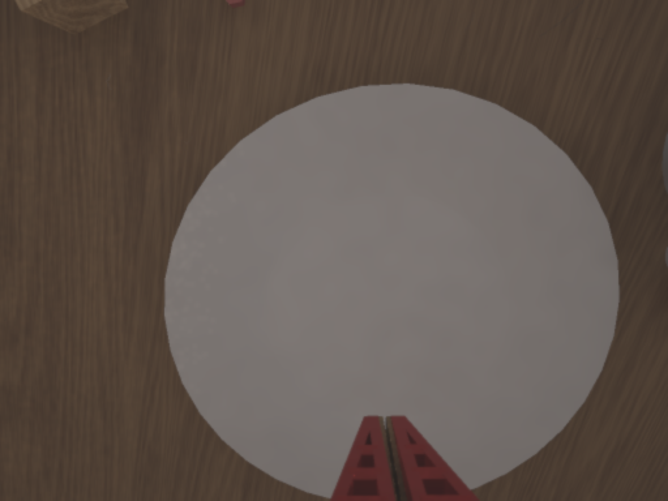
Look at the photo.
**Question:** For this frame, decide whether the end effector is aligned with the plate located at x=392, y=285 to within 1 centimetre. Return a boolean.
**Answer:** False

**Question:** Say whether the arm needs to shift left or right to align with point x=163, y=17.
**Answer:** left

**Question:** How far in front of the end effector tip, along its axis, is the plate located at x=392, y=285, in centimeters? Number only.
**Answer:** 11.6

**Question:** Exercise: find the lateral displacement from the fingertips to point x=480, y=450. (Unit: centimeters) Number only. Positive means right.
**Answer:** 7.1

